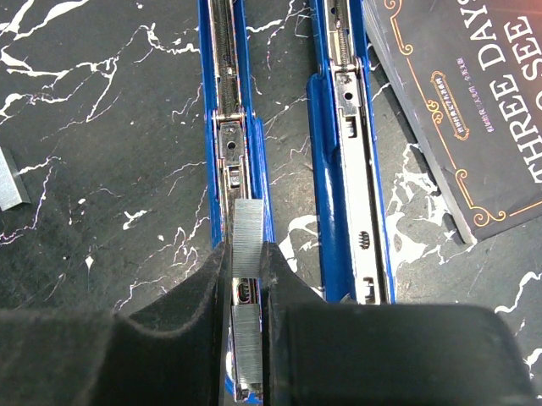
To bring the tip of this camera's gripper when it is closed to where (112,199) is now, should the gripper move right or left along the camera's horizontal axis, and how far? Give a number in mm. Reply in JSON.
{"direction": "left", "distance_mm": 80}

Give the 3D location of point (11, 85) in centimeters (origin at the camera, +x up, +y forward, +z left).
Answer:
(6.9, 21.2, 15.2)

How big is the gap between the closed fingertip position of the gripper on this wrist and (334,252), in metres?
0.060

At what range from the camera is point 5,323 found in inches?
1.28

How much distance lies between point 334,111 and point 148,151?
0.105 meters

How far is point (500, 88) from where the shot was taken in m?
0.195

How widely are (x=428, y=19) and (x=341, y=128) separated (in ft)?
0.256

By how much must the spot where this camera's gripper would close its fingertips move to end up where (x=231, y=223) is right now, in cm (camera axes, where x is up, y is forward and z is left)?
(0.9, 2.3, 0.9)

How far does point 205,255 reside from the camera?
0.202 meters

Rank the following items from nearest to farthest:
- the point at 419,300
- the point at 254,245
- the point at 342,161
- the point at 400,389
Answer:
the point at 400,389 < the point at 254,245 < the point at 342,161 < the point at 419,300

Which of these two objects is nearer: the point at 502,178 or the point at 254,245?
the point at 254,245

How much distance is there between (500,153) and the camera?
19.4cm

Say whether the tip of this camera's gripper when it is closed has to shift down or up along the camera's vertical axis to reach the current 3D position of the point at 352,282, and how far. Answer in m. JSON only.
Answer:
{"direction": "down", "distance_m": 0.019}

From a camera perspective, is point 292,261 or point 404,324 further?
point 292,261

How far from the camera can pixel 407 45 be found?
194mm

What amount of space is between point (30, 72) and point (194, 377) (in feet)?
0.734

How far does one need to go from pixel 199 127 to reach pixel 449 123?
0.444 feet

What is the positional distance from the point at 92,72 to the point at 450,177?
0.208 metres

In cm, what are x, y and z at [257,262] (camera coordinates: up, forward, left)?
(-2.4, 14.6, 0.5)

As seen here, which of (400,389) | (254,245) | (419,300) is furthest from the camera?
(419,300)

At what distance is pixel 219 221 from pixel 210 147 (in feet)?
0.124

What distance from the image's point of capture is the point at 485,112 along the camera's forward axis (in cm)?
19.5

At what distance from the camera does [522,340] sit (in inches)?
7.67

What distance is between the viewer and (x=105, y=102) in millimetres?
210

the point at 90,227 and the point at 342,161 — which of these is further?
the point at 90,227

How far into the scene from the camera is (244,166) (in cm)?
18.0

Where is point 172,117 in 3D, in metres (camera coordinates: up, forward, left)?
(0.048, 0.208, 0.056)
